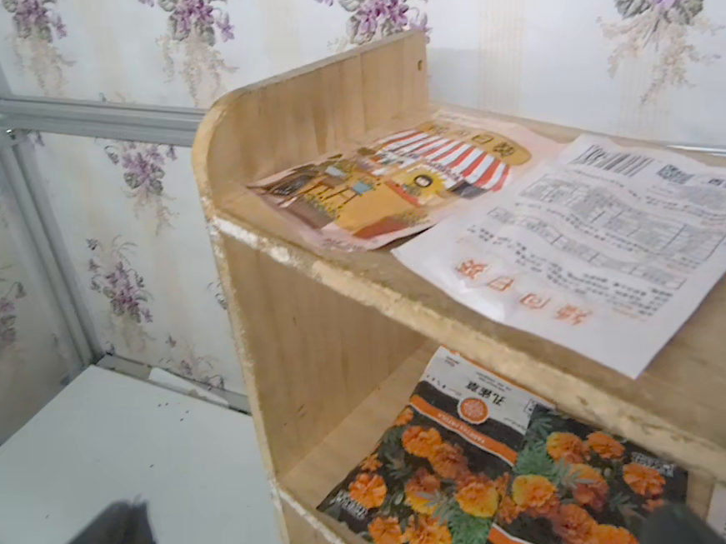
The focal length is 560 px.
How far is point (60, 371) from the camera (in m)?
0.88
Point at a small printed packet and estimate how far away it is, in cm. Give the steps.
Pixel: (421, 493)
Edge pixels: (388, 427), (501, 503)
Size in the image = sqrt((501 - 388)^2 + (503 - 427)^2) = 136 px
True size: about 9.5 cm
Depth = focal length * true size / size in the image = 560 * 9.5 / 136 = 39.1 cm
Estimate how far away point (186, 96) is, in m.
0.63
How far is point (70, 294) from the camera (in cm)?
85.5
